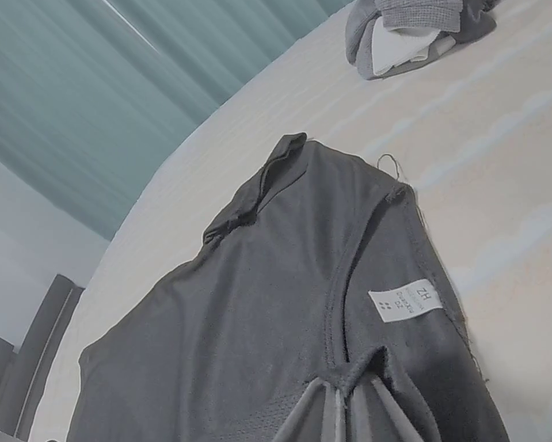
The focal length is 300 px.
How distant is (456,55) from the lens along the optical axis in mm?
242

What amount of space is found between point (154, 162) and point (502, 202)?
2244 millimetres

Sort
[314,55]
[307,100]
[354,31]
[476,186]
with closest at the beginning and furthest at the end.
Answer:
1. [476,186]
2. [354,31]
3. [307,100]
4. [314,55]

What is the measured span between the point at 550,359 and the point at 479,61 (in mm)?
255

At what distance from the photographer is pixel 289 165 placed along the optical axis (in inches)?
12.56

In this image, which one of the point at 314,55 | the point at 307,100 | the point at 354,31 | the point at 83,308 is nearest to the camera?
the point at 354,31

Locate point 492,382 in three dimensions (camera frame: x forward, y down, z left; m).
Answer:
(0.090, 0.066, -0.083)

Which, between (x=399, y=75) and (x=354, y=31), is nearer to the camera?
(x=399, y=75)

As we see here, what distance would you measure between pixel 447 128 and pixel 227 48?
161.9 centimetres

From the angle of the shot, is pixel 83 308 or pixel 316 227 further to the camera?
pixel 83 308

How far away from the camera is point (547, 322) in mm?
85

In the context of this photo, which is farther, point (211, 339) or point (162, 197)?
point (162, 197)

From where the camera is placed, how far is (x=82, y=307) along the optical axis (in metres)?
0.92

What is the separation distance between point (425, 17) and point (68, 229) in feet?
9.92

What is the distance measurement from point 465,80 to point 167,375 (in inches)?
14.53

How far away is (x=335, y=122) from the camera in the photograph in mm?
333

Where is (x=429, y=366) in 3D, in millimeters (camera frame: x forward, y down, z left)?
(102, 60, -60)

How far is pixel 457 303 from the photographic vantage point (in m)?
0.12

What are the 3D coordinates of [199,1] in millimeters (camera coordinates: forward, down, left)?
(1340, -1114, 438)

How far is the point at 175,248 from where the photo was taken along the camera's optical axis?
0.47 meters

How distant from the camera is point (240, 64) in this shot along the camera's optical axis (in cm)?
155.9

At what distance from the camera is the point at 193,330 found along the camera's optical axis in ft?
0.85

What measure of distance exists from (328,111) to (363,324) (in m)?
0.30
